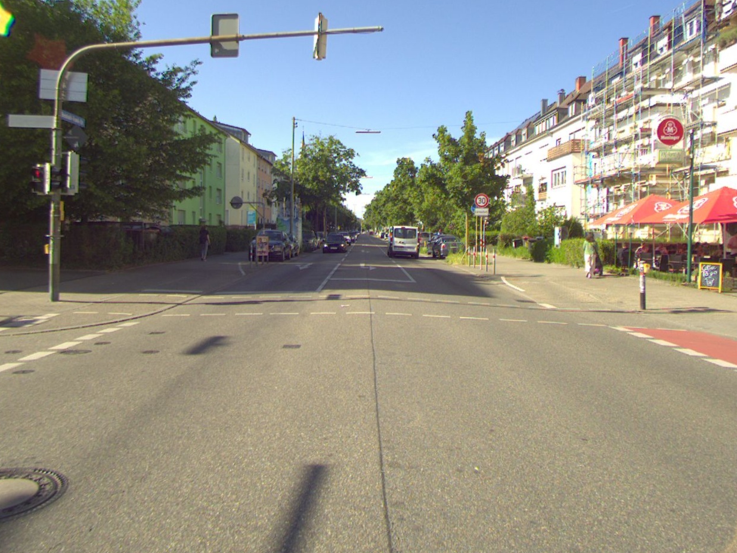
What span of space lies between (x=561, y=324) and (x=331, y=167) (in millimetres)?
48787

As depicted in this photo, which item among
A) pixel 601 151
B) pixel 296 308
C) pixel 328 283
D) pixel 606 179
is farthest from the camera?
pixel 601 151

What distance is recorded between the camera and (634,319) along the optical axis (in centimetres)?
1174

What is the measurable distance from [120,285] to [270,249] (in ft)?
44.1

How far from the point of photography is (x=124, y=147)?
1790cm

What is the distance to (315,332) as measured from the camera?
28.6 feet

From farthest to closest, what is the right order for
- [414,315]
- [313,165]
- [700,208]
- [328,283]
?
[313,165] → [700,208] → [328,283] → [414,315]

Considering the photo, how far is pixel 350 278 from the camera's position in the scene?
61.6 ft

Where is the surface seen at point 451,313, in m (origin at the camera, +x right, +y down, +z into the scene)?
(1.51, 0.64, 11.15)

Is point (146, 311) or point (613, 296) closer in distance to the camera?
point (146, 311)

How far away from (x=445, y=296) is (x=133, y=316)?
293 inches

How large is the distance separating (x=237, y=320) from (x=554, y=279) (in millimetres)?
13510

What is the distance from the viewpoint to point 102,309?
446 inches

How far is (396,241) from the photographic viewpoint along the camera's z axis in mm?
36180

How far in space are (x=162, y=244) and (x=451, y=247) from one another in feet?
52.0

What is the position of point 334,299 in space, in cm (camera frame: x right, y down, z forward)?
(-77, 47, 1301)

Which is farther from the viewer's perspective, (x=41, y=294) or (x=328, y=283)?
(x=328, y=283)

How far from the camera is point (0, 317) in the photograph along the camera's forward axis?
10.1 m

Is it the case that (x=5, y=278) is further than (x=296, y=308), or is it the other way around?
(x=5, y=278)

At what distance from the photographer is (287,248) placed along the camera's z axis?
31.0m

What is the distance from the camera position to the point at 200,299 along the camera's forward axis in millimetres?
13530

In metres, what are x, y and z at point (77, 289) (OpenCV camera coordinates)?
(-7.35, 0.33, 14.47)

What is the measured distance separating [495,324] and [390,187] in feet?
202
